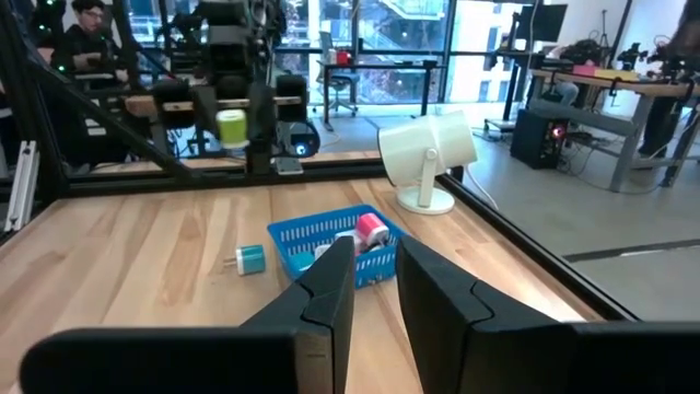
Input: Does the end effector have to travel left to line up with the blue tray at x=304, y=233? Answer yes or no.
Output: yes
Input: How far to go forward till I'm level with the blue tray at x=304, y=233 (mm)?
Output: 324
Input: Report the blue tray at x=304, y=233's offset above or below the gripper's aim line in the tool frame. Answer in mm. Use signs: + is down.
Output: 158
